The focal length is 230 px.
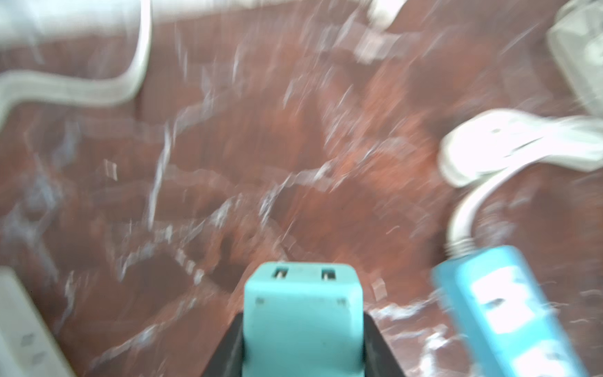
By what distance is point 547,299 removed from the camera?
7.95 inches

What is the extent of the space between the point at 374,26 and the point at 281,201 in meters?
0.247

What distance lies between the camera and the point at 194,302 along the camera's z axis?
0.585ft

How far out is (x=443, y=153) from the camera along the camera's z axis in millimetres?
223

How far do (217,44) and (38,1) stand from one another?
173mm

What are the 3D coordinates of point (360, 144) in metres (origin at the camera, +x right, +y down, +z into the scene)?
(0.062, -0.043, 0.240)

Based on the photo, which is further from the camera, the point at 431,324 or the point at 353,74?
the point at 353,74

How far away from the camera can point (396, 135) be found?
9.74 inches

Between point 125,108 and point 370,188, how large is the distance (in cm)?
24.7

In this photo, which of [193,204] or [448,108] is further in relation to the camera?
[448,108]

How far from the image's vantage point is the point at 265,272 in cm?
8.8

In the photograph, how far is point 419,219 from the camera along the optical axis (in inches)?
8.55

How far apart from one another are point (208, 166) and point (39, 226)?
0.132m

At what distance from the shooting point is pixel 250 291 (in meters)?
0.078

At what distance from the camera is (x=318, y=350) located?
7.4cm

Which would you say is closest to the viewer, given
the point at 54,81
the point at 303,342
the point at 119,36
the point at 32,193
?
the point at 303,342

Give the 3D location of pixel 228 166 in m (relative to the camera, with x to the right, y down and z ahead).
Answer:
(-0.068, -0.019, 0.219)

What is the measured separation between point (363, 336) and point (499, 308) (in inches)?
6.28

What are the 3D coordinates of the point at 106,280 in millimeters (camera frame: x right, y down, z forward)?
(-147, 65, 179)

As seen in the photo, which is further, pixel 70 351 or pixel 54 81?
pixel 54 81

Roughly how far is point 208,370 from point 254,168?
0.169 m

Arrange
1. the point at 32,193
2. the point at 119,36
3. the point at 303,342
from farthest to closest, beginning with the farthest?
the point at 119,36 → the point at 32,193 → the point at 303,342

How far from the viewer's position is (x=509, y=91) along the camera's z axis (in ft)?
0.938
